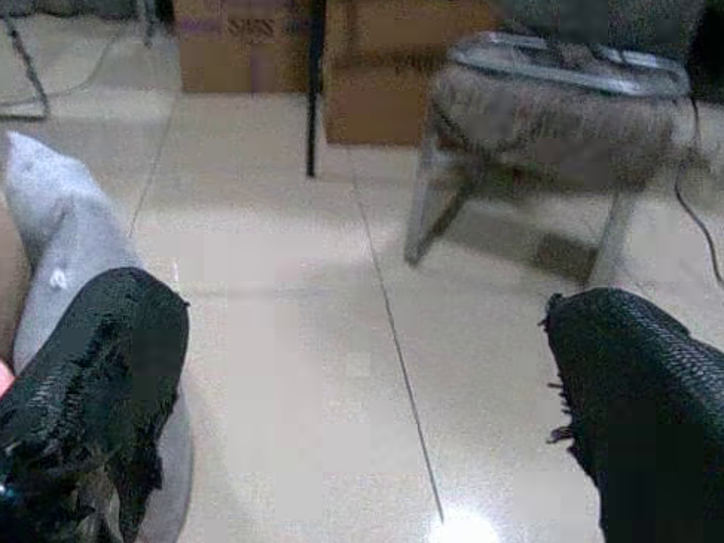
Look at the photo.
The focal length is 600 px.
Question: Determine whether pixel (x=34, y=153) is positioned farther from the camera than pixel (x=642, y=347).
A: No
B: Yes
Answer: B

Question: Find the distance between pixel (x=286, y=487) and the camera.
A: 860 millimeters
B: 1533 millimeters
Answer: A

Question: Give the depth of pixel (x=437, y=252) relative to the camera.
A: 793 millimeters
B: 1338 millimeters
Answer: B

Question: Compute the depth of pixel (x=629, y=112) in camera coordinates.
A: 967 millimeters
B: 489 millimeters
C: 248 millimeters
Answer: A

